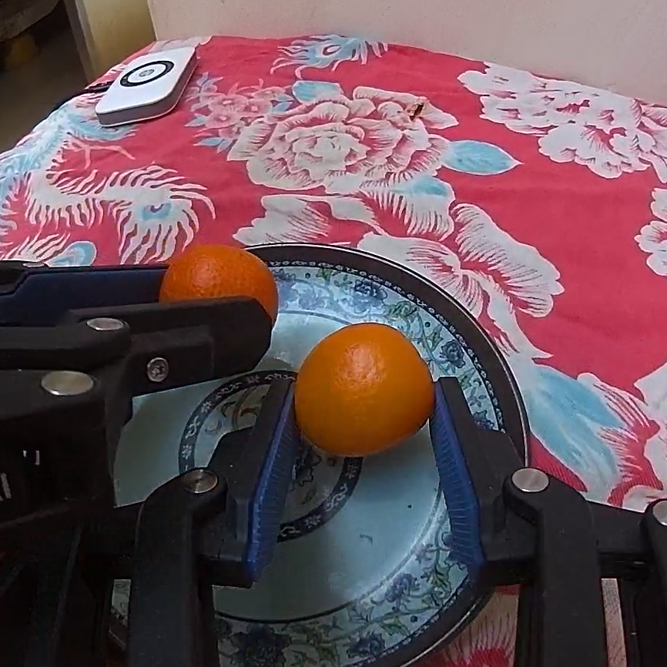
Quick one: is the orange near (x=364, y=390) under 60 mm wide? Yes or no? yes
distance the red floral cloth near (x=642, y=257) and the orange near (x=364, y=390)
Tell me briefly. About 154 mm.
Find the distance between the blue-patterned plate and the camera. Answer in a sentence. It's 103 mm away.
